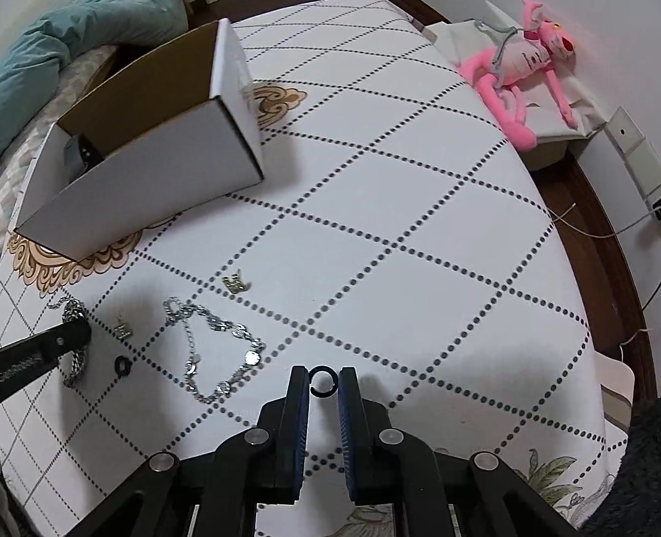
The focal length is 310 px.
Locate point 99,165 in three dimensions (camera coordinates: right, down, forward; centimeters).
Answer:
(-12.2, -5.9, 12.5)

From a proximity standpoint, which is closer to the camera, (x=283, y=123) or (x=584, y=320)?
(x=584, y=320)

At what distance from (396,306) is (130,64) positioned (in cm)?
26.4

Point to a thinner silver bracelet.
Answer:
(220, 343)

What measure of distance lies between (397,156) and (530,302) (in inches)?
4.53

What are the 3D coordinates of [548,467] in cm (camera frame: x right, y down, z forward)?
(11.7, 10.1, 10.7)

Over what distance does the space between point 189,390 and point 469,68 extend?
730 mm

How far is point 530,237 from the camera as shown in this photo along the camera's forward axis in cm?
15.0

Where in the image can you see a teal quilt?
(49,57)

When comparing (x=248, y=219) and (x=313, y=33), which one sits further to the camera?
(x=313, y=33)

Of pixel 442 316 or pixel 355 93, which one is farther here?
pixel 355 93

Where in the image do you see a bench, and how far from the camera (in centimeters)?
(426, 217), 16.4 centimeters

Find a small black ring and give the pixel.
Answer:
(123,366)

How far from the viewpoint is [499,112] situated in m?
0.45

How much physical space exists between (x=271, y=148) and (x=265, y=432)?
0.18 meters

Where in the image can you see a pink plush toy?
[526, 67]

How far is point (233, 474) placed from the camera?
5.7cm

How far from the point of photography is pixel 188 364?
154 millimetres

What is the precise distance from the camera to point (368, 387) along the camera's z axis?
13.9 cm

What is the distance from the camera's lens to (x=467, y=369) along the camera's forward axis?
5.28 inches

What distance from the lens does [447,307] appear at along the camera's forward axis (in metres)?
0.15

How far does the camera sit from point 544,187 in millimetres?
625
